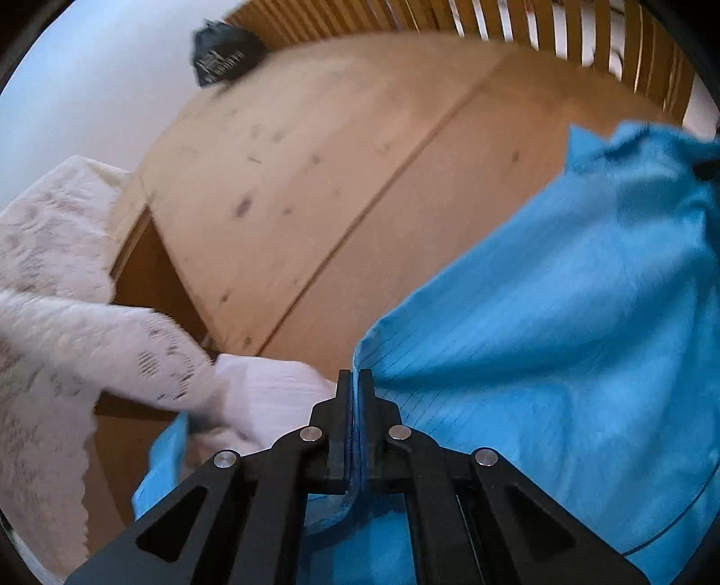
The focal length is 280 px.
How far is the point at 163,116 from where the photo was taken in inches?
31.46

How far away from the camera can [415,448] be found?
7.0 cm

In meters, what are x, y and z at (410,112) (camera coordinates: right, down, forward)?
(0.071, -0.250, 0.290)

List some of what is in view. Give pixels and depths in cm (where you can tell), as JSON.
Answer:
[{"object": "white lace cloth", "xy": [49, 288]}, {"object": "wooden table", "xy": [341, 179], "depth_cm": 29.6}, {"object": "bright blue garment", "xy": [562, 324]}]

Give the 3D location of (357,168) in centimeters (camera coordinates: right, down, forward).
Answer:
(0.2, -15.7, 29.2)

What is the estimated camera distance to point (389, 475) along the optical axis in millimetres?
65

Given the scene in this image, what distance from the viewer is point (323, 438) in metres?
0.076

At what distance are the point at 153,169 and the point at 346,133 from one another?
2.848 feet

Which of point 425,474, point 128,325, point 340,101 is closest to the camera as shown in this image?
point 425,474

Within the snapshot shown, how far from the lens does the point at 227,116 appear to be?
54.3 centimetres

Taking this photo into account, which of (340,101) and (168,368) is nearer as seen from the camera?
(168,368)

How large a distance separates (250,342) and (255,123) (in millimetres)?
448

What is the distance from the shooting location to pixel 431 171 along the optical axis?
252 millimetres

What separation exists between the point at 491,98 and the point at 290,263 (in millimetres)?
335

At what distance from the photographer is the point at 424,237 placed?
0.236 m

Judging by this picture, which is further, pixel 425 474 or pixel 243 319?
pixel 243 319

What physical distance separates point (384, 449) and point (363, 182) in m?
0.273

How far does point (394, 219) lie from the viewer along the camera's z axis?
253 millimetres
